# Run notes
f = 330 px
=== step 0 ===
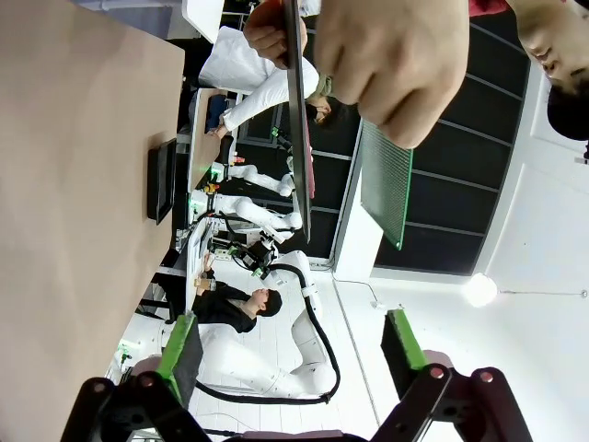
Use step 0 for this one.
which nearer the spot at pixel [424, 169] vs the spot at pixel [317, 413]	spot at pixel [317, 413]
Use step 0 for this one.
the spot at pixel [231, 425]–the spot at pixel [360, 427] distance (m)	1.30
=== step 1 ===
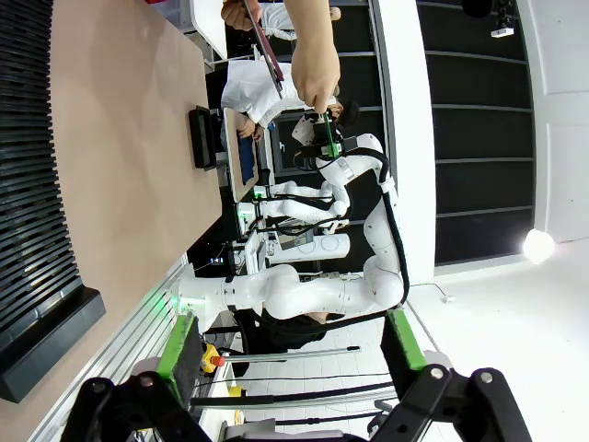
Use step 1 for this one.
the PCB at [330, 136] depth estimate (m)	0.76
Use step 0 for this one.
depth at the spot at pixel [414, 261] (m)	5.80
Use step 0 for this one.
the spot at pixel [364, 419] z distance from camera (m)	3.03
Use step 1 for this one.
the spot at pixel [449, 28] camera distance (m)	4.24
